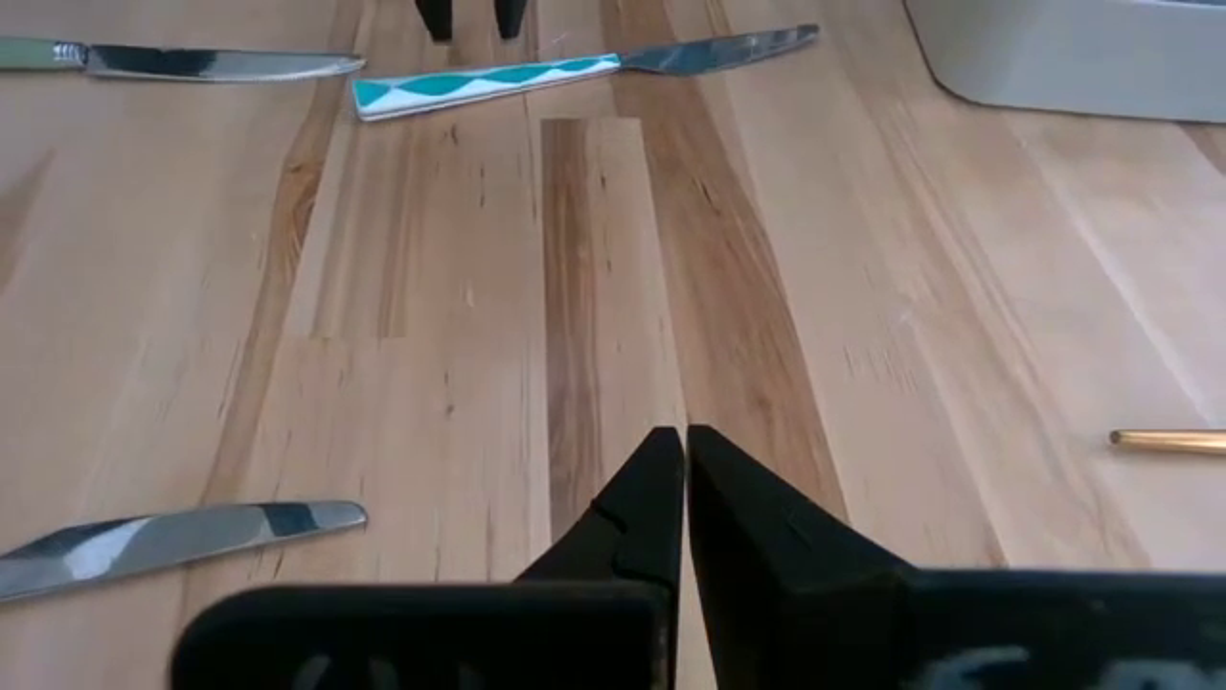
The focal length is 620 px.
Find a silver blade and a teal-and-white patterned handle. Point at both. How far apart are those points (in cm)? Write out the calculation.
Silver blade: pixel (703, 56), depth ≈ 30.9 cm
Teal-and-white patterned handle: pixel (428, 92), depth ≈ 27.0 cm
Difference in the image plane ≈ 13.0 cm
Depth difference = 30.9 − 27.0 = 3.9 cm
Straight-line distance = √(difference in the image plane² + depth difference²) = √(13.0² + 3.9²) = 13.6 cm
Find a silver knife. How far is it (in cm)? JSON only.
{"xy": [96, 552], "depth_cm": 16.3}
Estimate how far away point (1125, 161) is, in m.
0.29
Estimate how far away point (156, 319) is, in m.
0.20
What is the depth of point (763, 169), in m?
0.27
